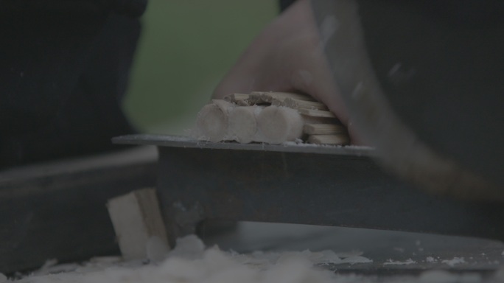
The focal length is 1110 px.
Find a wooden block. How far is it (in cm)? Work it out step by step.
Pixel: (138, 223)
Opposite edges: (130, 192), (146, 258)
Size in pixels = √((146 − 130)² + (258 − 192)²) = 68 px
Physical size ≈ 5.2 cm
Depth = focal length × physical size ÷ size in pixels = 1110 × 5.2 ÷ 68 = 84.9 cm
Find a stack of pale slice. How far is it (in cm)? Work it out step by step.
Pixel: (270, 120)
Opposite edges: (198, 116), (345, 129)
Size in pixels = √((345 − 198)² + (129 − 116)²) = 148 px
Physical size ≈ 10.2 cm
Depth = focal length × physical size ÷ size in pixels = 1110 × 10.2 ÷ 148 = 76.5 cm
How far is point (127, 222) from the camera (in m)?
0.851
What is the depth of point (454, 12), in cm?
63.6
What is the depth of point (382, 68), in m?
0.656
